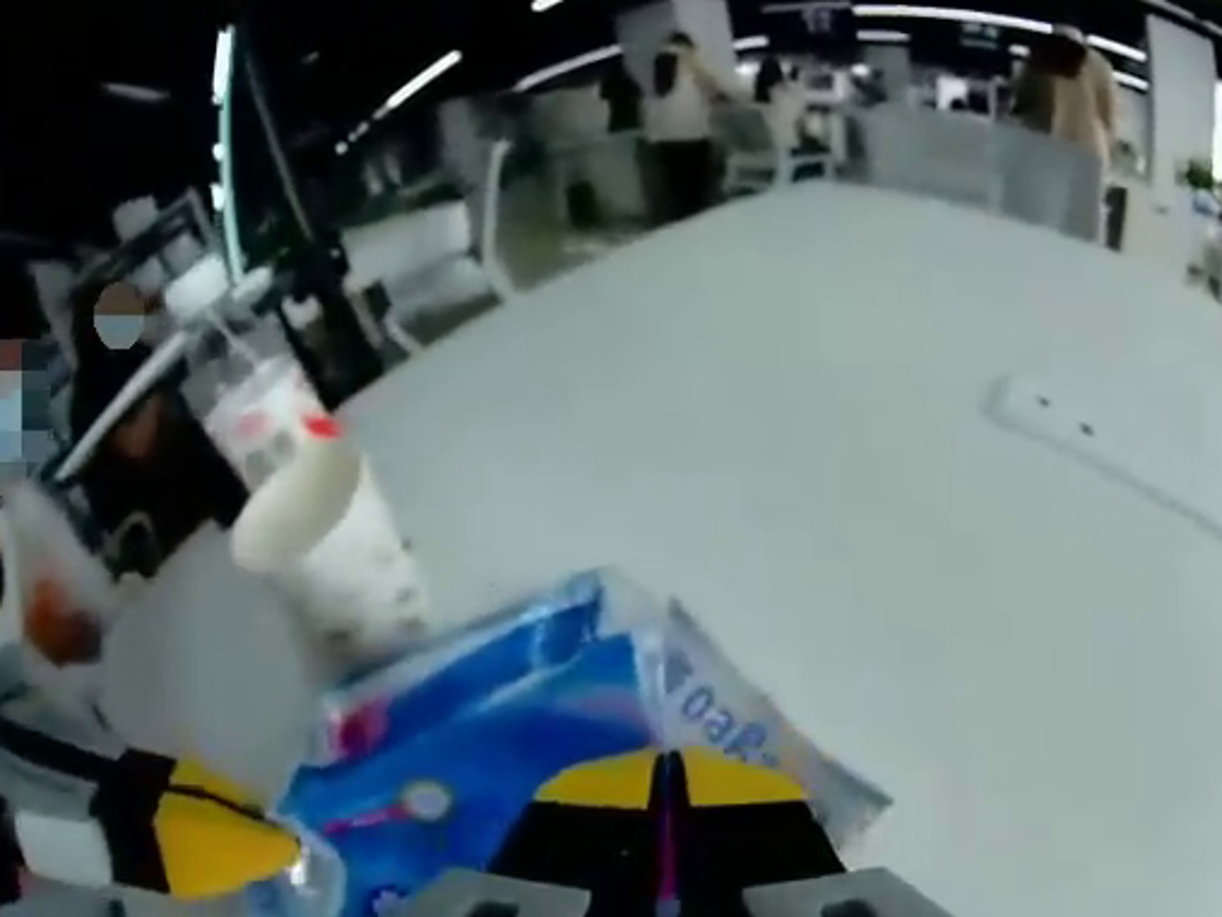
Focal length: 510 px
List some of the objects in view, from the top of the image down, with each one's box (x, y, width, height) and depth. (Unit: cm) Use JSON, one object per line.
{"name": "white chair", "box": [856, 103, 145, 109], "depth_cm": 59.3}
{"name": "white chair", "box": [712, 106, 123, 89], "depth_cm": 219.6}
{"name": "white chair", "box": [385, 142, 132, 176], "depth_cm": 146.9}
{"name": "white paper cup", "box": [202, 356, 125, 133], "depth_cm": 16.6}
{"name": "white paper cup", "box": [231, 438, 197, 224], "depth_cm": 17.8}

